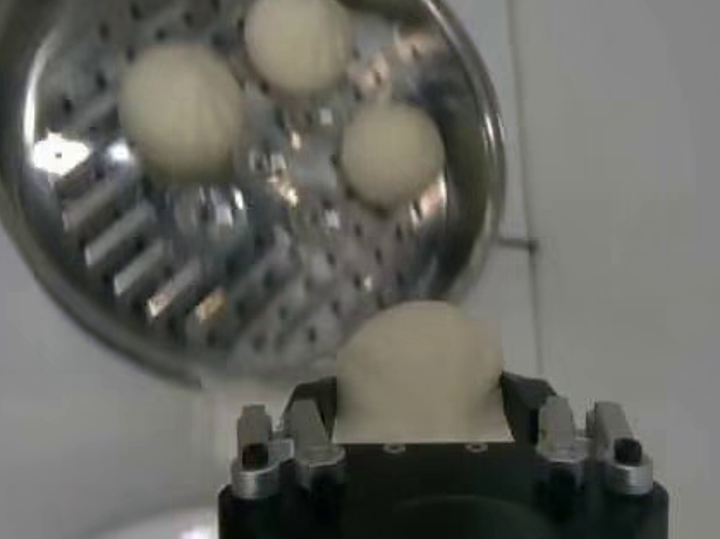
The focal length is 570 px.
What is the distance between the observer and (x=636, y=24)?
527 millimetres

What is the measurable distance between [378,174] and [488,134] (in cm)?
7.9

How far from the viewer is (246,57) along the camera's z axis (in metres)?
0.39

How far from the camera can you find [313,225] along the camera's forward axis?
1.273 ft

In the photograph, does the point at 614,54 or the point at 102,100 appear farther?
the point at 614,54

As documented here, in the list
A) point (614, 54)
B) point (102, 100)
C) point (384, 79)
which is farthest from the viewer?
point (614, 54)

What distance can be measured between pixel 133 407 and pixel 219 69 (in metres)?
0.28

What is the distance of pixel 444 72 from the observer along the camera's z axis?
1.300 feet

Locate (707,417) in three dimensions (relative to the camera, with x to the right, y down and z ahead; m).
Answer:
(0.273, 0.117, 0.427)

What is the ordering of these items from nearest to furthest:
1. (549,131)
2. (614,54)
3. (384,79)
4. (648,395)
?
1. (384,79)
2. (648,395)
3. (614,54)
4. (549,131)

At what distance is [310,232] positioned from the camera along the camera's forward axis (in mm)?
387

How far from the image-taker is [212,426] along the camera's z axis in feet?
1.56

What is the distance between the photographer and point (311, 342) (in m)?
0.37

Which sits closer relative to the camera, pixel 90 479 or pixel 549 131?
pixel 90 479

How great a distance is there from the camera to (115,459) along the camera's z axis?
0.45 m

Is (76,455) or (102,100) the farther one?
(76,455)

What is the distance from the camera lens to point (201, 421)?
475mm

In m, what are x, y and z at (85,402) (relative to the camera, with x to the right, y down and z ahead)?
(-0.211, 0.102, 0.450)

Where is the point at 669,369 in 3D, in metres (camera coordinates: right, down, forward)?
(0.262, 0.085, 0.462)

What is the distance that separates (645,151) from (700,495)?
30.0 centimetres

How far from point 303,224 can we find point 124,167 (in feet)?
0.38

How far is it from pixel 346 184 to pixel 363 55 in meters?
0.10

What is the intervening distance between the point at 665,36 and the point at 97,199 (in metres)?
0.49
